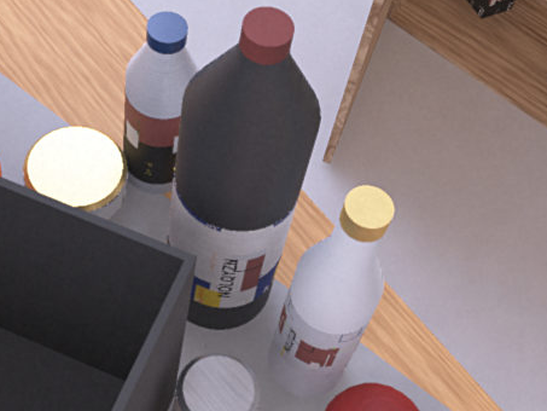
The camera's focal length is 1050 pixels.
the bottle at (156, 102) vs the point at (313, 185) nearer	The bottle at (156, 102)
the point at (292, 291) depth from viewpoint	0.72 metres
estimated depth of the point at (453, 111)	1.90 metres
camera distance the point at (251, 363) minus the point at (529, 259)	-0.93 metres
